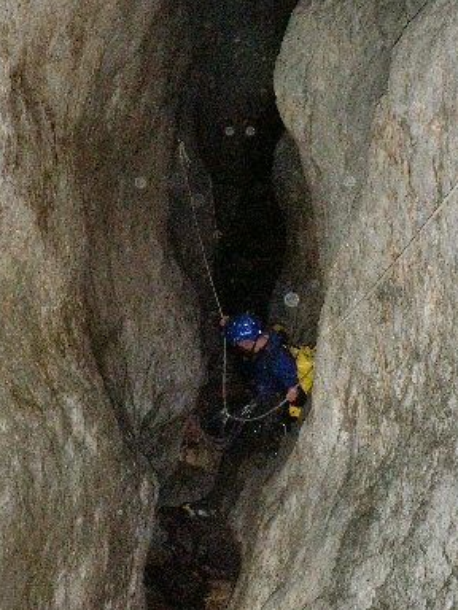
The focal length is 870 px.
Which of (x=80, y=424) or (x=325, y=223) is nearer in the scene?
(x=80, y=424)

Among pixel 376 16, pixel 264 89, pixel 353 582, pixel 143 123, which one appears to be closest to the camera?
pixel 353 582

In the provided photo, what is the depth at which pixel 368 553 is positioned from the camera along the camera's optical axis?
16.6ft

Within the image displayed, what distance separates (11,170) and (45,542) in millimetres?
2574

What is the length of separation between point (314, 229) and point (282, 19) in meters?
4.31

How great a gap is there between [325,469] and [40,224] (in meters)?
2.80

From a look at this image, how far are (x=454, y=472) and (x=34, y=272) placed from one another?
3476mm

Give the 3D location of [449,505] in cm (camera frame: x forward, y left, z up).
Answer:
(447, -114, -104)

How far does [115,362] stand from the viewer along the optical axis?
8504mm

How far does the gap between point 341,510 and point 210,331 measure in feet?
20.8

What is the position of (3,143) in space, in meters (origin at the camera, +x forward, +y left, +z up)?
(5.75, 1.46, 1.05)

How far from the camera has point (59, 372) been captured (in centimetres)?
671

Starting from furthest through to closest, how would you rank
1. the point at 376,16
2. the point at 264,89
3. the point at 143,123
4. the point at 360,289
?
the point at 264,89 → the point at 143,123 → the point at 376,16 → the point at 360,289

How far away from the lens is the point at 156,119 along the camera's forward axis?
9882 millimetres

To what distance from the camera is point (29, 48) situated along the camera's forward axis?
6.43 metres

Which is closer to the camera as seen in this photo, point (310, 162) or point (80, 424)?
point (80, 424)

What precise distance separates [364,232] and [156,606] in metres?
5.69

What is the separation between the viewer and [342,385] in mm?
6372

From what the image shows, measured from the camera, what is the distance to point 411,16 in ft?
22.8

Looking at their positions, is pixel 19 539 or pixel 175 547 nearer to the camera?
pixel 19 539

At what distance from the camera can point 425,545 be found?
4.58 m

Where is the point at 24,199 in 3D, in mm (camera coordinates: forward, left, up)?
(6324, 1460, 757)

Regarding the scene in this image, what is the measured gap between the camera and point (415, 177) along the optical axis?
5455mm
